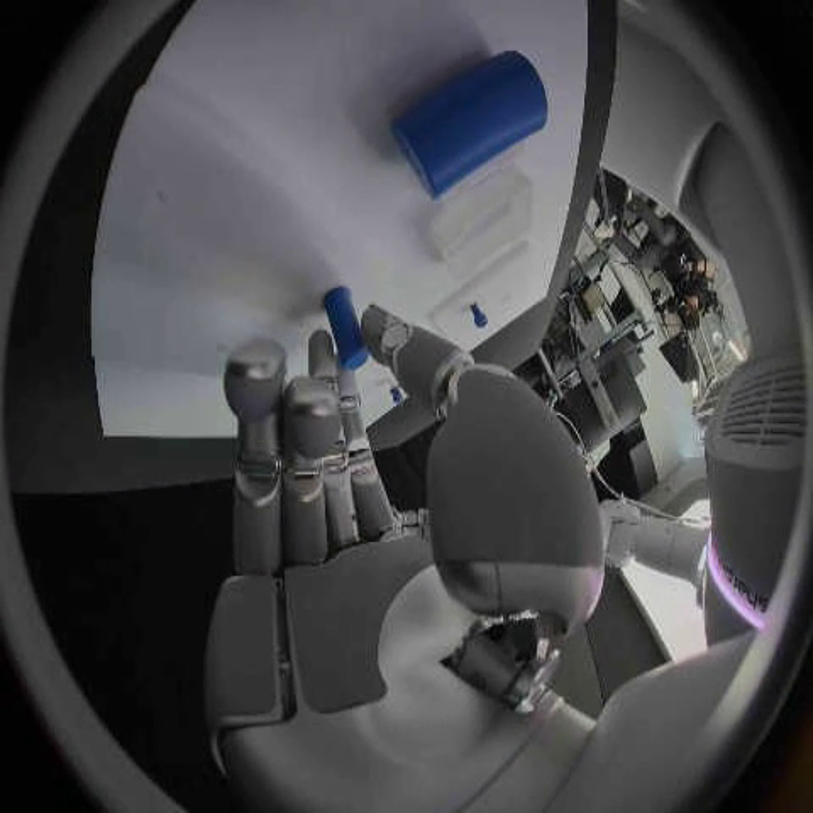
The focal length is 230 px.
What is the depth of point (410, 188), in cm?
10.1
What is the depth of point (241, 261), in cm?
8.5
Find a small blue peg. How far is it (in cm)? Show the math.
Pixel: (346, 327)
Edges: (334, 288), (356, 367)
Span in the image = sqrt((356 - 334)^2 + (367 - 288)^2) = 82 px
Real span ≈ 4.3 cm
Distance = focal length * real span / span in the image = 230 * 4.3 / 82 = 12.1 cm
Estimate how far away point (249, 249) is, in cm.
8.3
